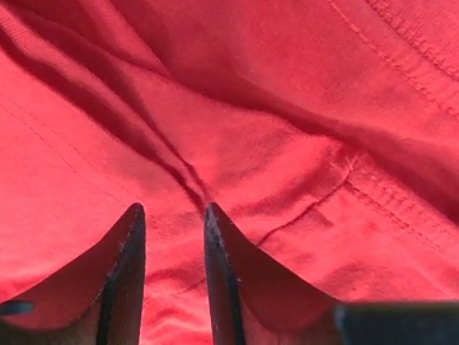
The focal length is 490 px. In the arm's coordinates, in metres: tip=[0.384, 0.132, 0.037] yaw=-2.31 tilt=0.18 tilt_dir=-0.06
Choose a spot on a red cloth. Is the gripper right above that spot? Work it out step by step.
Red cloth: at (33, 41)
Where the gripper would land: (178, 199)
Error right in the picture ≈ -0.034 m
Error up in the picture ≈ 0.056 m
Picture right, in the arm's axes = (cos(yaw), sin(yaw)) = (cos(-2.31), sin(-2.31)) = (-0.674, -0.739)
Picture up, in the arm's axes = (-sin(yaw), cos(yaw)) = (0.739, -0.674)
Move = error right · picture right + error up · picture up = -0.034 · (-0.674, -0.739) + 0.056 · (0.739, -0.674) = (0.064, -0.013) m
New position = tip + move = (0.384, 0.132) + (0.064, -0.013) = (0.448, 0.119) m
Distance to move = √(0.064² + (-0.013)²) = 0.065 m
Lined up (within 0.02 m)? 0.065 ≥ 0.02, so no
